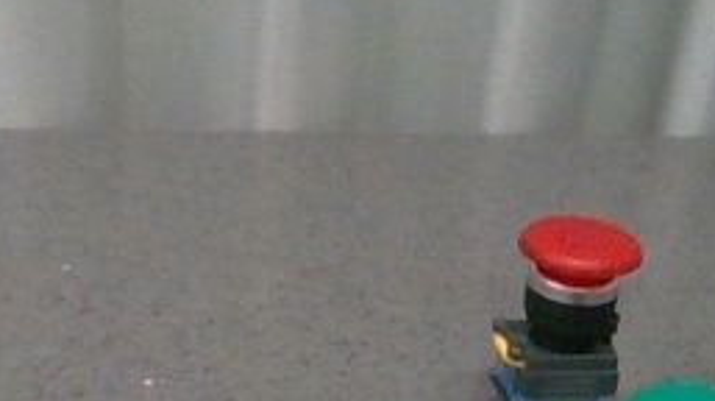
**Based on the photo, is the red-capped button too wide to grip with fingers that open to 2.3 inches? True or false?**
false

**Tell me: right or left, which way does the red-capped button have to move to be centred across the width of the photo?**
left

